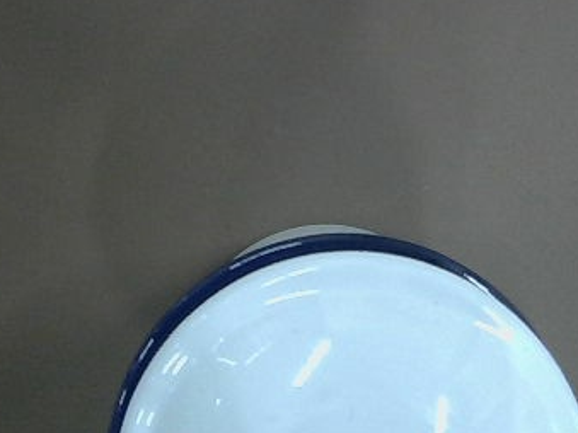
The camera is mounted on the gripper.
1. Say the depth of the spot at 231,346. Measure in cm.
18.3 centimetres.
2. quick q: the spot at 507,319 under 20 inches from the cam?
Yes.
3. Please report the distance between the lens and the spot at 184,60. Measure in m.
0.281 metres.
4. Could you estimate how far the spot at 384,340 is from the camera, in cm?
18.0 centimetres.
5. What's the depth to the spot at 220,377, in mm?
183 millimetres.
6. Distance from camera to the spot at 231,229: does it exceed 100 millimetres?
Yes.
